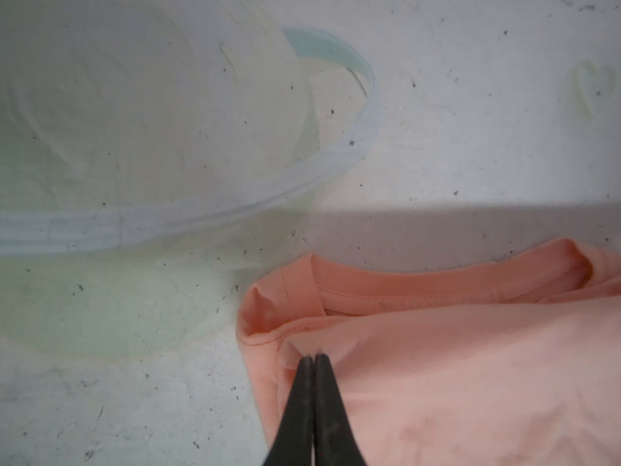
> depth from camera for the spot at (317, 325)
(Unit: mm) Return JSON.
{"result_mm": 131}
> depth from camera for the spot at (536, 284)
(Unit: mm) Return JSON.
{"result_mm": 168}
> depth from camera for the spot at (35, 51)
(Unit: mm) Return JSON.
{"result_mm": 121}
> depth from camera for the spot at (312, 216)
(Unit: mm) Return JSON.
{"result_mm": 147}
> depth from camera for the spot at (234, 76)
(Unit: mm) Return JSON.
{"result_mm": 136}
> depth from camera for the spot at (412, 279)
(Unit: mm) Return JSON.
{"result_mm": 156}
